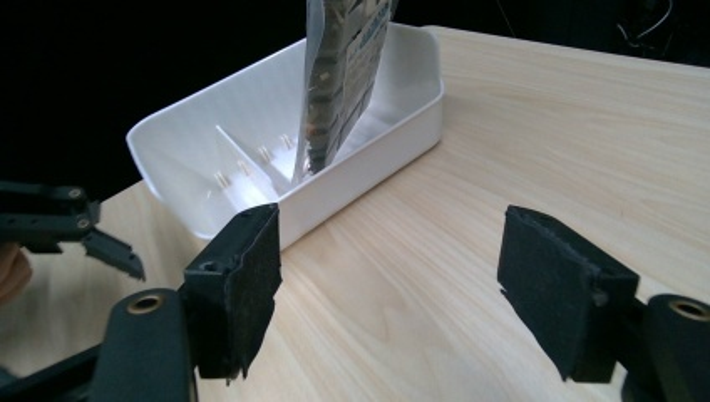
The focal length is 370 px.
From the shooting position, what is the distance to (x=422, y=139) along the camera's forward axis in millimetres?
307

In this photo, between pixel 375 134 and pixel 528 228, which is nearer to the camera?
pixel 528 228

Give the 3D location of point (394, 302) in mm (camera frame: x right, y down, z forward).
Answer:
(25, 64, 229)

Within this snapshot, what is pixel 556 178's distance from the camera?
264mm

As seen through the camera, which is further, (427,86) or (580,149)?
(427,86)

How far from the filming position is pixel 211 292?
0.07 m

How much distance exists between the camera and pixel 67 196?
0.23 metres

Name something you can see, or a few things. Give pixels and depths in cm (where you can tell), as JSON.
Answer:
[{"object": "bin", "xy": [394, 126]}, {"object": "packet", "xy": [342, 69], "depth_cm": 22.8}]

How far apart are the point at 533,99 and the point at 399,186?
15.8 centimetres

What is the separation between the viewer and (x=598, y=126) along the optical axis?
11.44 inches

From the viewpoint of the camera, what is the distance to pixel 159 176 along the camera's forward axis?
0.966ft

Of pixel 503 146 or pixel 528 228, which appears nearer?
pixel 528 228

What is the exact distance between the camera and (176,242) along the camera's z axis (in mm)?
330

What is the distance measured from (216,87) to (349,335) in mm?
251

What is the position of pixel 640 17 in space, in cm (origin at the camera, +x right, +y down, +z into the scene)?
(96.4, -61.7, 121.9)

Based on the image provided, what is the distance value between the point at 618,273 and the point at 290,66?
35.6 centimetres

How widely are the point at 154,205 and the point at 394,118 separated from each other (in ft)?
0.88

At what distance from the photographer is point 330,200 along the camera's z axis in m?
0.28
